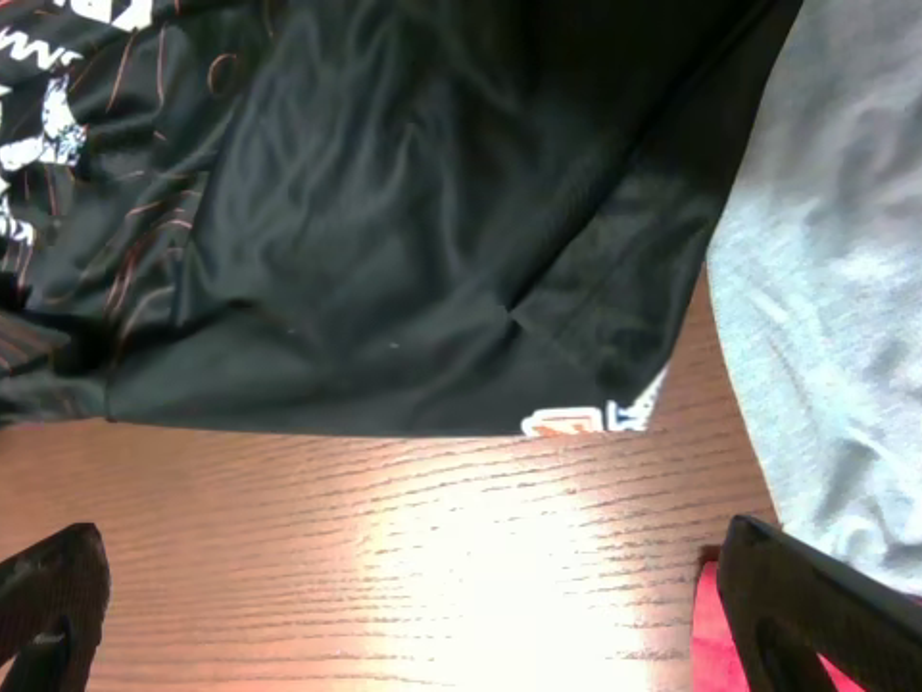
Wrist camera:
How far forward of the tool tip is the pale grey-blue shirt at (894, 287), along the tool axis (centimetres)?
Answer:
~10.1 centimetres
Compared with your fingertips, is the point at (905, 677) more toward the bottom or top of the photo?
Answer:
bottom
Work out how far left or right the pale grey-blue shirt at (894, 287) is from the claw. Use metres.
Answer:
0.142 metres right
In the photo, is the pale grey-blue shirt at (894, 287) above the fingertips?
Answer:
yes
